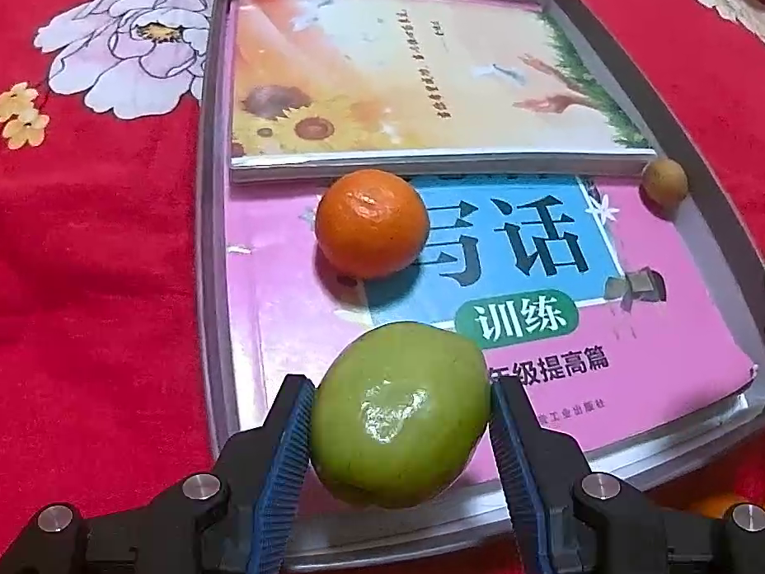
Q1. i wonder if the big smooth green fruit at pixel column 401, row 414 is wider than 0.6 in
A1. Yes.

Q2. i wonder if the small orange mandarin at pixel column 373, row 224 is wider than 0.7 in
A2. Yes.

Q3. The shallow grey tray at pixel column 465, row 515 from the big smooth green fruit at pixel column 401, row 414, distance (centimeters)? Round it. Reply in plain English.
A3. Measured in 3D, the distance from the shallow grey tray at pixel column 465, row 515 to the big smooth green fruit at pixel column 401, row 414 is 7 cm.

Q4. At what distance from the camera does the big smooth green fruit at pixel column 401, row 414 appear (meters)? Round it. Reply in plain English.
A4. The range from the camera to the big smooth green fruit at pixel column 401, row 414 is 0.10 m.

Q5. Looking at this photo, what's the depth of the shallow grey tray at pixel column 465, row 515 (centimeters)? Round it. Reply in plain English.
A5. Looking through the camera, the shallow grey tray at pixel column 465, row 515 is about 15 cm away.

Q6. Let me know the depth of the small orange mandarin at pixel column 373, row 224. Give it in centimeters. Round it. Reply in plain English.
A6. The camera is separated from the small orange mandarin at pixel column 373, row 224 by 17 cm.

